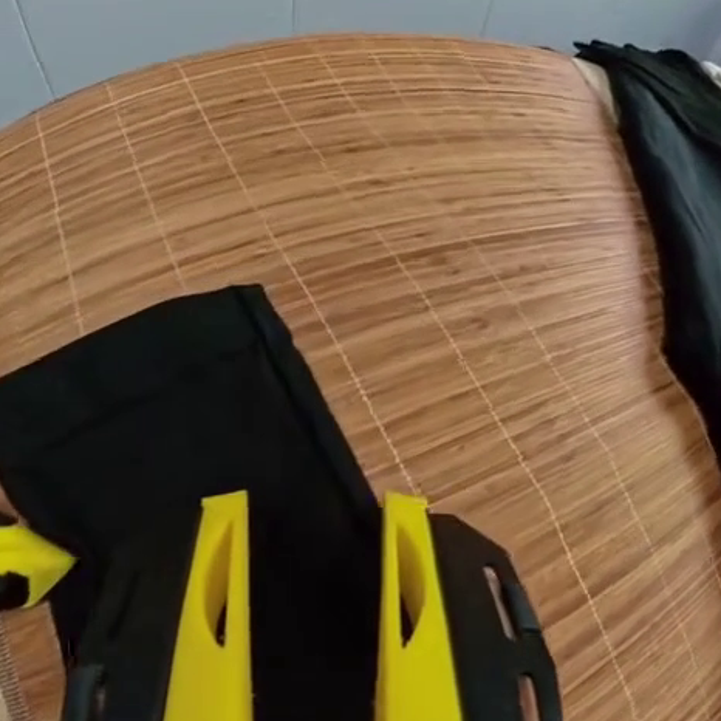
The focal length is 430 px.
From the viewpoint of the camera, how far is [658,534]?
0.229 metres

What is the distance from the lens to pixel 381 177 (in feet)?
1.114

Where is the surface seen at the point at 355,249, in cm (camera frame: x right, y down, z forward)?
(-0.3, -7.5, 29.5)

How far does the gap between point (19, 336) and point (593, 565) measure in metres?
0.381

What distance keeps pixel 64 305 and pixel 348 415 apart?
19.6cm

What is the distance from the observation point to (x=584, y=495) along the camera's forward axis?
23.2 centimetres

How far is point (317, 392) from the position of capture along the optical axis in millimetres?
221

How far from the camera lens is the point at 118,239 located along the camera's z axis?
0.276m

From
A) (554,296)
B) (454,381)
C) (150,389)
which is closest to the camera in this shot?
(150,389)

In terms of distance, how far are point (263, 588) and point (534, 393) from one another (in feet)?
0.645

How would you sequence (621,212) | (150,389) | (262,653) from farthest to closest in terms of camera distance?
(621,212) > (150,389) > (262,653)

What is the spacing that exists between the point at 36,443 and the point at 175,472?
86 mm

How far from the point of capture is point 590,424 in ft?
0.848

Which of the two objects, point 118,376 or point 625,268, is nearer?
point 118,376

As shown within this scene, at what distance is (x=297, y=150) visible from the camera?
34.1cm

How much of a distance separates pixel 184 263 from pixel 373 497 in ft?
0.626

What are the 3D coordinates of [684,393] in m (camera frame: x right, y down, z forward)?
(0.254, 0.005, 0.292)

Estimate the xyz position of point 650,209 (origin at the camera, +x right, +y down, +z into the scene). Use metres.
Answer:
(0.299, -0.182, 0.405)

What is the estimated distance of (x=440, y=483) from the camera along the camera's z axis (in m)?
0.221

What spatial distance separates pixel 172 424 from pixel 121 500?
0.150ft

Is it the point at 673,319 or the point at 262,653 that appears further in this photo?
the point at 673,319

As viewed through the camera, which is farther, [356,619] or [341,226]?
[341,226]

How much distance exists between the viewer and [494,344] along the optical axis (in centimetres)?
27.4
